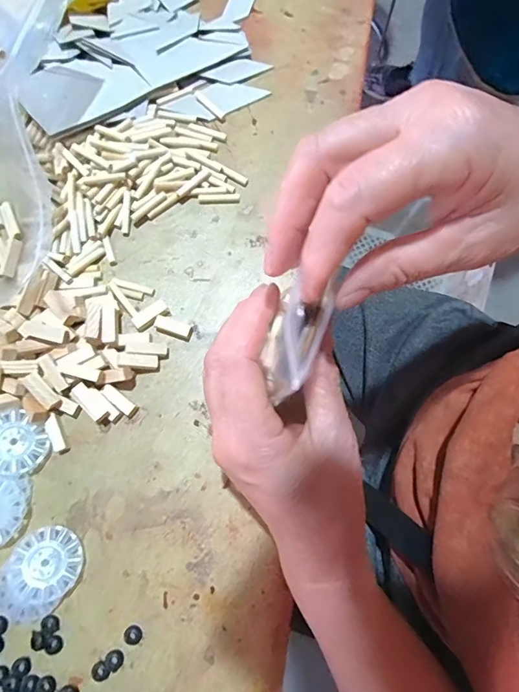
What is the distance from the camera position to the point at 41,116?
30.3cm

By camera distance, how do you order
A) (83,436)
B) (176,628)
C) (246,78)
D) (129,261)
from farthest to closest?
(246,78) → (129,261) → (83,436) → (176,628)

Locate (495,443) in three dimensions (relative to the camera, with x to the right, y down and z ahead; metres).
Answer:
(0.166, 0.069, 0.294)

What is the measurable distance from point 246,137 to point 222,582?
0.315 meters

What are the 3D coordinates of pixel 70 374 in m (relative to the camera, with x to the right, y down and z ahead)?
(-0.118, 0.018, 0.261)

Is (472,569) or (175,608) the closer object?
(175,608)

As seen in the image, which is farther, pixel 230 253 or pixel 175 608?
pixel 230 253

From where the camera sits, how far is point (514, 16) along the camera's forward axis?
54.5cm

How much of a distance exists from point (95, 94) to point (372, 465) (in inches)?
16.53

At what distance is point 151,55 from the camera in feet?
1.091

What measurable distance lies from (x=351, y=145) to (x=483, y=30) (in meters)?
0.626

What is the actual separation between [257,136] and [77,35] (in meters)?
0.163

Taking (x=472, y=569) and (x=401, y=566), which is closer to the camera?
(x=472, y=569)

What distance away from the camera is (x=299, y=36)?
0.351 metres

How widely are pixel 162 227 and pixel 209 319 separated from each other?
0.262ft

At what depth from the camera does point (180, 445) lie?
0.269 meters

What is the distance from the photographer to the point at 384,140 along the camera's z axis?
0.151 m

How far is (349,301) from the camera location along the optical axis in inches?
6.79

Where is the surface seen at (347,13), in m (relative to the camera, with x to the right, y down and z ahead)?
(0.075, -0.283, 0.355)

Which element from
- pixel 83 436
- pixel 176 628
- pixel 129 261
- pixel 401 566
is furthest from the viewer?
pixel 401 566

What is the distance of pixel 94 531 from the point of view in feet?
0.845

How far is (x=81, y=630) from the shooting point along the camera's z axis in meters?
0.246

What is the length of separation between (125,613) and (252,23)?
1.475 feet
